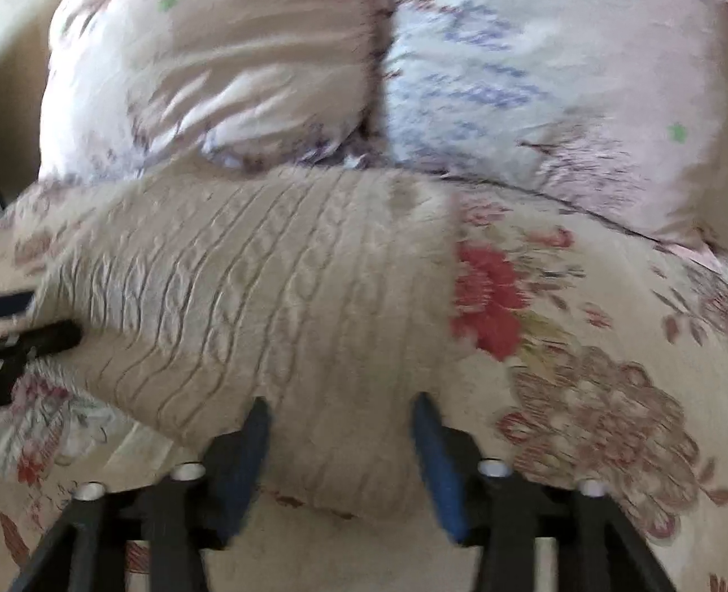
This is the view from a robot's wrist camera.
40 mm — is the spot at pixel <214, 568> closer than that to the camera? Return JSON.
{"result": false}
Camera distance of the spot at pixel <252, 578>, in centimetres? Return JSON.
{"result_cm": 9.7}
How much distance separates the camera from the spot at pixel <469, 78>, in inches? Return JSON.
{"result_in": 10.1}
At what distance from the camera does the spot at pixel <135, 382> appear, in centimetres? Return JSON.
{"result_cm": 13.1}
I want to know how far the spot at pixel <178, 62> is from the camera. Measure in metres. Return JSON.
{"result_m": 0.251}
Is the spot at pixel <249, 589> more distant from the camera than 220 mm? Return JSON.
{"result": false}
